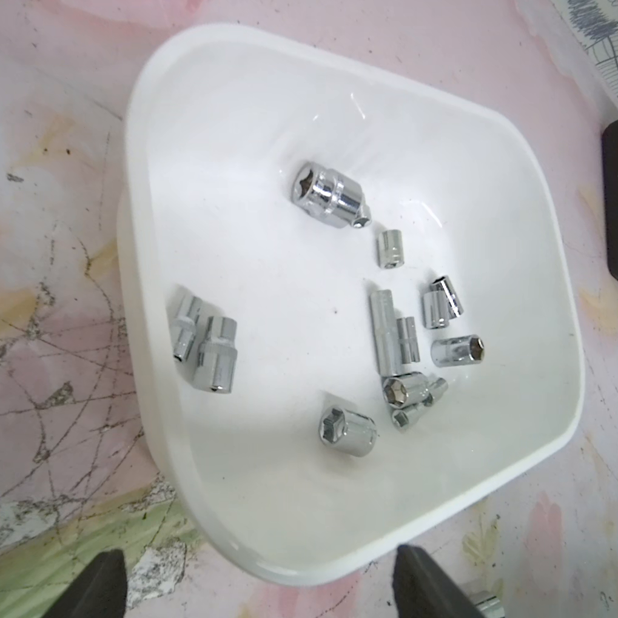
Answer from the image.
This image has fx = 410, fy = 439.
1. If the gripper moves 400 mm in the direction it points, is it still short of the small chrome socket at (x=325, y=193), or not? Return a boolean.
false
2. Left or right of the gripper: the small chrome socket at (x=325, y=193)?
right
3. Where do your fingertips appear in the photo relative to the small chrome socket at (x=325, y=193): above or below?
below
